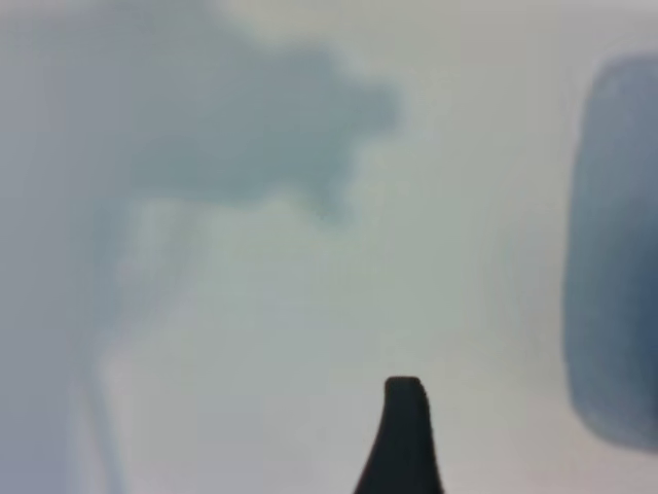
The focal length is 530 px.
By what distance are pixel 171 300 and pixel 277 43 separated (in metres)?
0.120

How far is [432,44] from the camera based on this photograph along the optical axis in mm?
245

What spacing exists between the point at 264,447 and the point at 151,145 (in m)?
0.137

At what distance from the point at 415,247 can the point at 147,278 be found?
0.115 metres

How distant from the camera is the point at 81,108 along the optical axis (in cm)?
22.5

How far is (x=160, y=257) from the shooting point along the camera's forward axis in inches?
8.72

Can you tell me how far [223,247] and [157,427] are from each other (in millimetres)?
81

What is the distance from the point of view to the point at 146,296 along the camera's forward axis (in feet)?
0.726

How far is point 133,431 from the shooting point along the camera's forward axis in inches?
8.84

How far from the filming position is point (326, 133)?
0.773ft

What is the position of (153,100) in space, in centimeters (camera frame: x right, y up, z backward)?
(-7.7, 5.7, -22.7)

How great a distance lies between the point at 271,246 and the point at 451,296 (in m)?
0.082

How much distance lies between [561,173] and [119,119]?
199 mm

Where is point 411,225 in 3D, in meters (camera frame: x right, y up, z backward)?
(0.034, 0.003, -0.235)

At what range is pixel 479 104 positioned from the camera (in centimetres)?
24.4

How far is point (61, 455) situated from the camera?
0.223m

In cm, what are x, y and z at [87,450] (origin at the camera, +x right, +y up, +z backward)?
(-10.4, -9.1, -22.4)

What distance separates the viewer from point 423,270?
0.234 m
